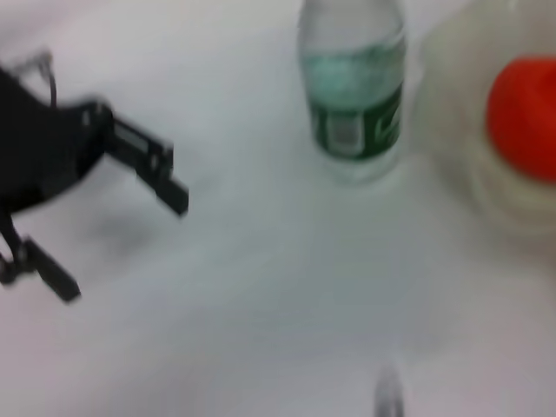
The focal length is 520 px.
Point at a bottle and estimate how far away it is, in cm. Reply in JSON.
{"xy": [352, 39], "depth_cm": 26.2}
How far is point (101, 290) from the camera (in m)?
0.345
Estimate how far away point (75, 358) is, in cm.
32.3
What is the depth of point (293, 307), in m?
0.320
